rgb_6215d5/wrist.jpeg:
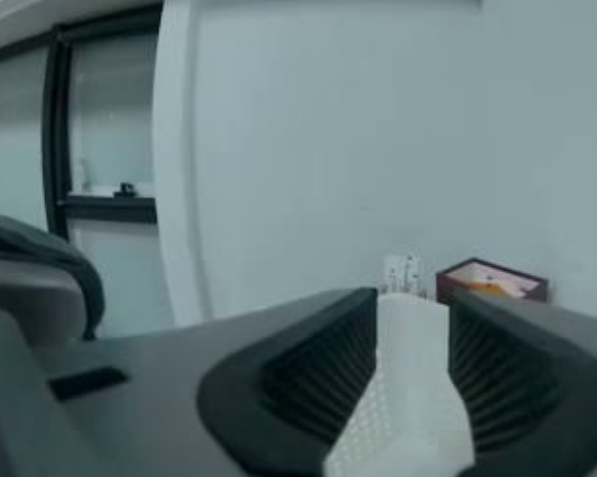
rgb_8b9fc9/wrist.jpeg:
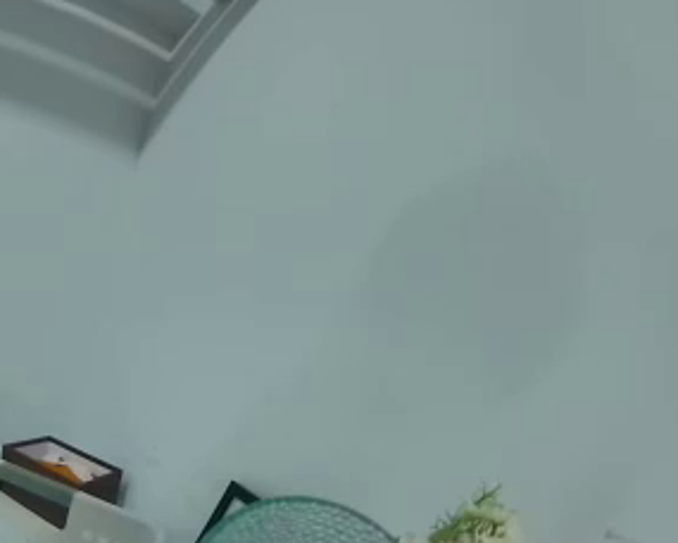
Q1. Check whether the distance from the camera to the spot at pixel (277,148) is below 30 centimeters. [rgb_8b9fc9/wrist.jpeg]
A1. No

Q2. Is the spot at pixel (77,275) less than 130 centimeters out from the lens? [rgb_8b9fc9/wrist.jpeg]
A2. Yes

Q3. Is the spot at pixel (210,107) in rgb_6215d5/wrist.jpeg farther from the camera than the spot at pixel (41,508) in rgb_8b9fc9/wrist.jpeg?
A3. Yes

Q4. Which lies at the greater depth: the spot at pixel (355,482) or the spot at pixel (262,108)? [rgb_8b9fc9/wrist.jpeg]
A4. The spot at pixel (262,108)

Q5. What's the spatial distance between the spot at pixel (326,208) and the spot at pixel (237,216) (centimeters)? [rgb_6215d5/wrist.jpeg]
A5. 25.6 centimeters

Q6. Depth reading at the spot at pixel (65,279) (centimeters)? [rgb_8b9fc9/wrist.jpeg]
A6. 67.7 centimeters

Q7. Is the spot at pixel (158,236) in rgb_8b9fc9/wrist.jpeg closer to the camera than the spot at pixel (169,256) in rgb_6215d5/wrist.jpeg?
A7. Yes

